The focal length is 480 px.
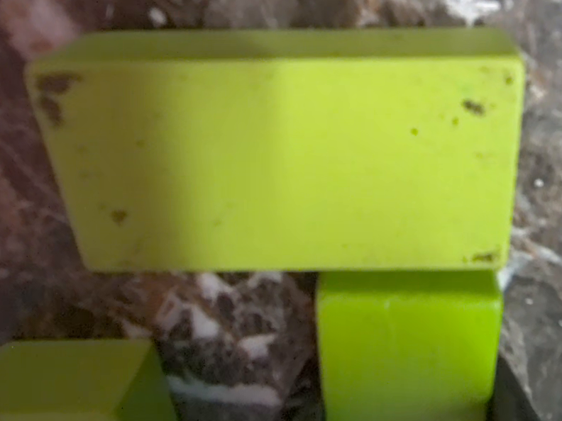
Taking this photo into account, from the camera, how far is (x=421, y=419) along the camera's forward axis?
85 mm

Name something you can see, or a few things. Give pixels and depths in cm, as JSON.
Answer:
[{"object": "green crossbar", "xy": [283, 150], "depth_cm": 6.2}, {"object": "green stem block", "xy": [409, 400], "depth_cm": 8.3}]

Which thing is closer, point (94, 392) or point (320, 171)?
point (320, 171)

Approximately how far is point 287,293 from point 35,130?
0.049m

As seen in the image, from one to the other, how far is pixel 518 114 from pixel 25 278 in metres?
0.093

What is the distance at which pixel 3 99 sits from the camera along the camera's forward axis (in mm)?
86

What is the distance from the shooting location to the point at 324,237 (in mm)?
68

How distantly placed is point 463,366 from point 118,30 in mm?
70

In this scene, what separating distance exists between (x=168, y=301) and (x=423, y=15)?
6.9cm

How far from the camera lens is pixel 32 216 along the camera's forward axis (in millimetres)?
98

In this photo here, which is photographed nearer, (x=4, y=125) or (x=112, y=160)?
(x=112, y=160)

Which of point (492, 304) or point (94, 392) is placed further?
point (94, 392)

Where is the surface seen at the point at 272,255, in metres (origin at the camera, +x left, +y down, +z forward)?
(0.000, 0.005, 0.072)

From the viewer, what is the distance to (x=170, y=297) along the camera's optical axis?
0.102 m

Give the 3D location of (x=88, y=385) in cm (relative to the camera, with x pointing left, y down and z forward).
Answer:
(3.1, 2.7, 10.3)

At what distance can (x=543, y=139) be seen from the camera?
0.223ft

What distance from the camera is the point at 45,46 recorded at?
80mm

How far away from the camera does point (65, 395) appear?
0.102 metres
